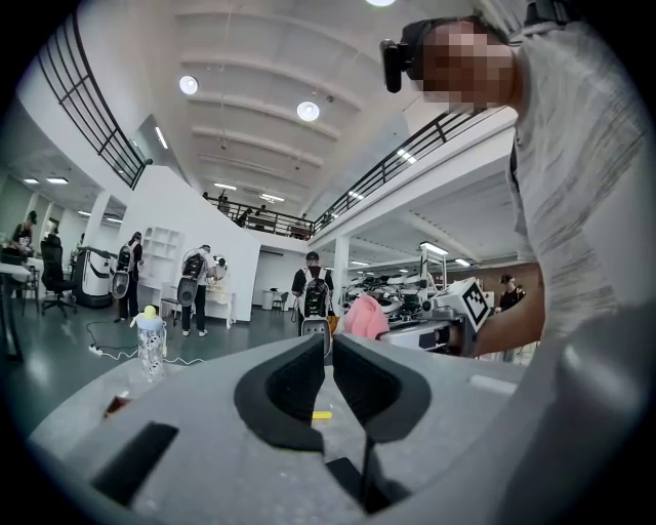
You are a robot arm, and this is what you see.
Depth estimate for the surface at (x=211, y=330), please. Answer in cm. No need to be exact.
235
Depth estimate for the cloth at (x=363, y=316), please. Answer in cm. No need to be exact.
21
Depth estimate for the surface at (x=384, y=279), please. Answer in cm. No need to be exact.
248
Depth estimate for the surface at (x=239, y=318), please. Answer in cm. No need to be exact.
318
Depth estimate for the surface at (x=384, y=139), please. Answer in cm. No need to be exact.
320
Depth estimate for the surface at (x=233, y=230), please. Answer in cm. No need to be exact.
337
